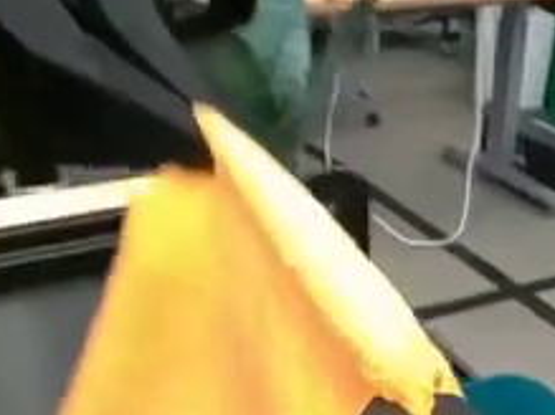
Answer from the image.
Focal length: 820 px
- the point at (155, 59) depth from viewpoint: 230mm
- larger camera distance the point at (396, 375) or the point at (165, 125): the point at (165, 125)
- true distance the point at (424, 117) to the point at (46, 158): 3488mm
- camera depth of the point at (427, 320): 2165mm
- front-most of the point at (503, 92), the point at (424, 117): the point at (503, 92)
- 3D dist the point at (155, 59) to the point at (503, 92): 2785mm
